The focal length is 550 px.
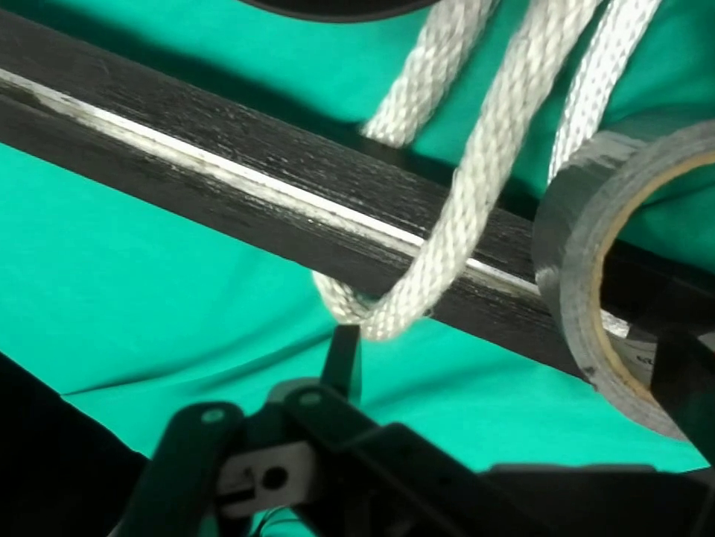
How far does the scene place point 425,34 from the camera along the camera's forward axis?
0.192m

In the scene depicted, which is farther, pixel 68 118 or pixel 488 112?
pixel 68 118

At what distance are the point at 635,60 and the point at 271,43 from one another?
0.458ft

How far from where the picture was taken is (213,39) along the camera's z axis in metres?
0.238

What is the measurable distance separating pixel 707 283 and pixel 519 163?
0.085 meters

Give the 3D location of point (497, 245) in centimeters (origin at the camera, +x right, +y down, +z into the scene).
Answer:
(5.6, -0.9, 21.5)

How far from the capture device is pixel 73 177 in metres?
0.330

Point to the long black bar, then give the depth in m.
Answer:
(240, 164), 0.238 m

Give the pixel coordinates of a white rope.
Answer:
(477, 171)

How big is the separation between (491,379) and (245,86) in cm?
18.1

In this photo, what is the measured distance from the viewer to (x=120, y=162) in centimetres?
26.3

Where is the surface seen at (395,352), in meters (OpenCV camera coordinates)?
(0.021, 0.045, 0.290)

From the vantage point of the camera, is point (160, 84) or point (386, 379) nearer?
point (160, 84)

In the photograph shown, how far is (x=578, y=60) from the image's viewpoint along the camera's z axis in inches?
7.10

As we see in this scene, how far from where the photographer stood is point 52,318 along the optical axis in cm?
44.2

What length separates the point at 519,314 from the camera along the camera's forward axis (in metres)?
0.228

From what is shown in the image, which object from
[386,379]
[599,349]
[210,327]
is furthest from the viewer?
[210,327]

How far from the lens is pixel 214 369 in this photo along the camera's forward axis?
0.386 meters

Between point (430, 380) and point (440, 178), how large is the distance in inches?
4.83
